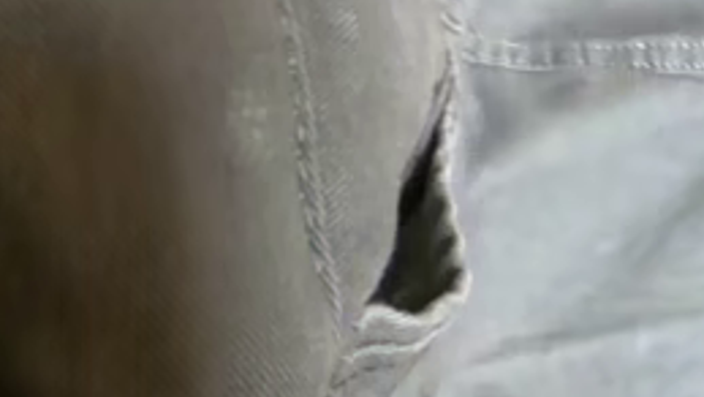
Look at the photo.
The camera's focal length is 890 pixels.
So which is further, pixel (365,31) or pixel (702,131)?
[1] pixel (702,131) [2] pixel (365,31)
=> 1
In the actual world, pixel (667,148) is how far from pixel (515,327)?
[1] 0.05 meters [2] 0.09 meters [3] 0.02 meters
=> 2
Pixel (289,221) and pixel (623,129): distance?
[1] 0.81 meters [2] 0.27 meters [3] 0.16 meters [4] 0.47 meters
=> 2
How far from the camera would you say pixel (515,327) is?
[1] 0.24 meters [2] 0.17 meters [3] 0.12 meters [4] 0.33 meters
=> 4
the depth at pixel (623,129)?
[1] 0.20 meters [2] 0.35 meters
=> 2
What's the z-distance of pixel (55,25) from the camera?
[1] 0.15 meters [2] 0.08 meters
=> 2
